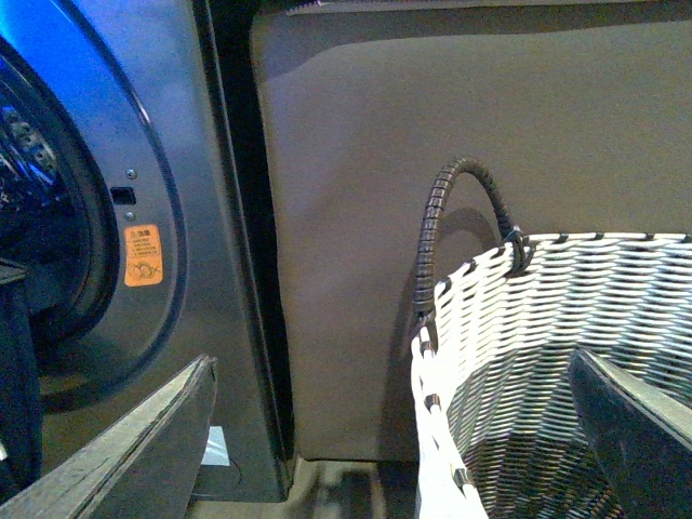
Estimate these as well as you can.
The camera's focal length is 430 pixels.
The woven grey-white basket at pixel (508,346), left or right of the fingertips, and how much?
Right 5.6 inches.
Approach-axis distance from fingertips to the woven grey-white basket at pixel (508,346), please.
About 9.1 inches.
